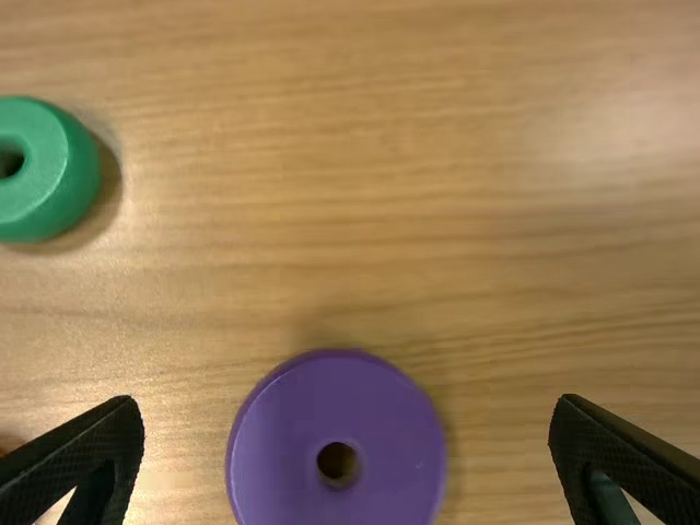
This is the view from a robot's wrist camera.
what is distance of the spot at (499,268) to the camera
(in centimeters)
18.0 centimeters.
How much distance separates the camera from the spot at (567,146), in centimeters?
19.3 centimeters.
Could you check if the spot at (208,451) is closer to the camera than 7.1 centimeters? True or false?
False.
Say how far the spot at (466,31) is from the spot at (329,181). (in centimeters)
10.2 centimeters.
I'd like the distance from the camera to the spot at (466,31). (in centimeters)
20.2 centimeters.
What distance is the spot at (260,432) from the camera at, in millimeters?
143 millimeters.
